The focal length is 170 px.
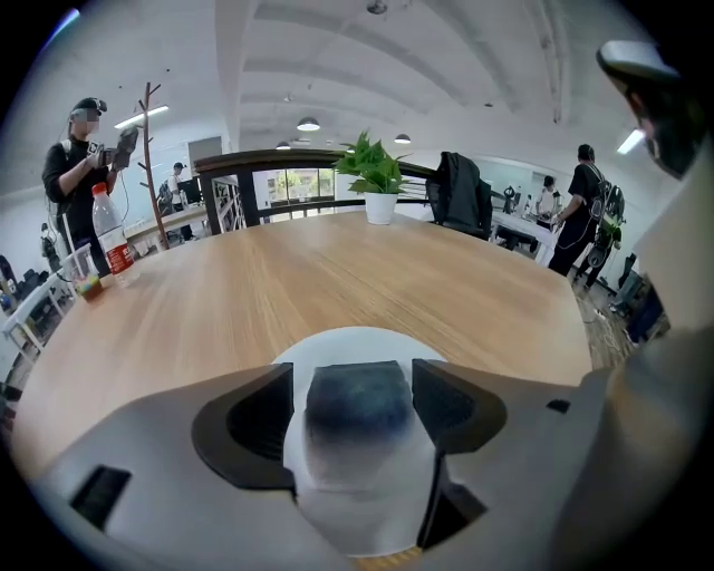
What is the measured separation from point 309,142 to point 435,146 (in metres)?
4.469

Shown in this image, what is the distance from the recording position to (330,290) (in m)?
0.215

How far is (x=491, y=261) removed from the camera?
31.7 cm

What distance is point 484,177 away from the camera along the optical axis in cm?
438.1

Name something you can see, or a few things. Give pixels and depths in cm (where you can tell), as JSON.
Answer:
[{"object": "small dark block", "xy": [357, 394]}, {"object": "round white plate", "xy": [359, 340], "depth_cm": 13.8}, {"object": "potted plant", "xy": [376, 180], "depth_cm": 43.0}]

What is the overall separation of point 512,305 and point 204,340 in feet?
1.272

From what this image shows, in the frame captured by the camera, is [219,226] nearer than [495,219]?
Yes

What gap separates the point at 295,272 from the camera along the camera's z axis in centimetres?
25.1

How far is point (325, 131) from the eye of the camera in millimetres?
4830

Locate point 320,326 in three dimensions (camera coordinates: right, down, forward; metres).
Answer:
(-0.035, 0.043, 0.164)

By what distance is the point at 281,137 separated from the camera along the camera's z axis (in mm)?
4366

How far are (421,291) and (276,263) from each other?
236 millimetres

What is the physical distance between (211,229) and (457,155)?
1510 millimetres

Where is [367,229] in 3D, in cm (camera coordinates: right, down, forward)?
(3.3, -15.2, 46.1)

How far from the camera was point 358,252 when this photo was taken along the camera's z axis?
320 millimetres

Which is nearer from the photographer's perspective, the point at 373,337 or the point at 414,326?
the point at 373,337

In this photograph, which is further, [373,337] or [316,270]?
[316,270]

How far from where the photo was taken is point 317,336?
0.137 metres
